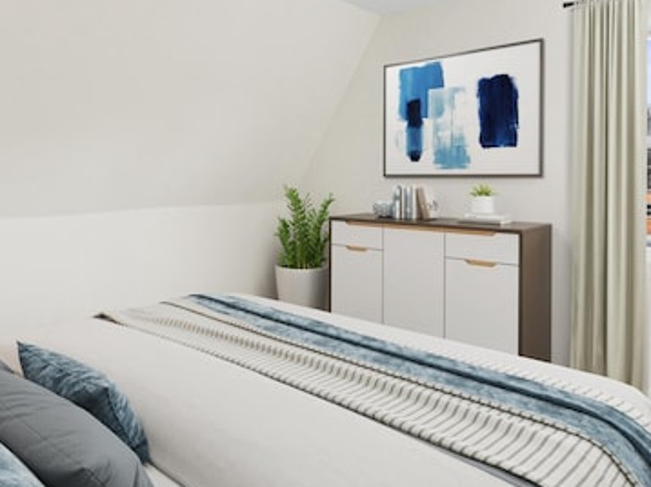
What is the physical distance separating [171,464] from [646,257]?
3.05 m

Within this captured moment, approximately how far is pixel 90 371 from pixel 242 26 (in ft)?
8.96

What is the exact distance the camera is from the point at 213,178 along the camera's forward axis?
4358mm

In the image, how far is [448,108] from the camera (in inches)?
164

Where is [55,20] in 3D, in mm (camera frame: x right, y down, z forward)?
(-1319, -1089, 2662)

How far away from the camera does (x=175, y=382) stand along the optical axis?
5.16 feet

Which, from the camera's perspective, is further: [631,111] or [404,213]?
[404,213]

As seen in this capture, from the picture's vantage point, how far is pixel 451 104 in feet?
13.6

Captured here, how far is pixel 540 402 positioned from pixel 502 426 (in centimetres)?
21

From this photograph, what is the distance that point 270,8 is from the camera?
3595 millimetres

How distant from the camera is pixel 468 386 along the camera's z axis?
173 cm

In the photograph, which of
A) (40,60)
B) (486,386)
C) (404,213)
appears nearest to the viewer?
(486,386)

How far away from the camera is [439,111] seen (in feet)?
13.8

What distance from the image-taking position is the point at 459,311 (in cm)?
372

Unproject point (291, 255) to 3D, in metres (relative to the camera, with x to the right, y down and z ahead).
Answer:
(-0.29, 0.08, 4.79)

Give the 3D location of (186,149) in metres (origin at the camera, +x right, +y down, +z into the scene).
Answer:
(-0.97, -0.65, 3.97)

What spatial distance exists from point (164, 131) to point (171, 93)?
0.29m

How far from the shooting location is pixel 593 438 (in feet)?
4.92

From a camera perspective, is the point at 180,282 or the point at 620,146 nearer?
the point at 620,146

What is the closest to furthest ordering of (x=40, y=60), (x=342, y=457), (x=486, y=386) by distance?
(x=342, y=457), (x=486, y=386), (x=40, y=60)

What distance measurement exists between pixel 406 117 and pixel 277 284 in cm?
169

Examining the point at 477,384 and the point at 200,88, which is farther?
the point at 200,88

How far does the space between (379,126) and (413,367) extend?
299 centimetres
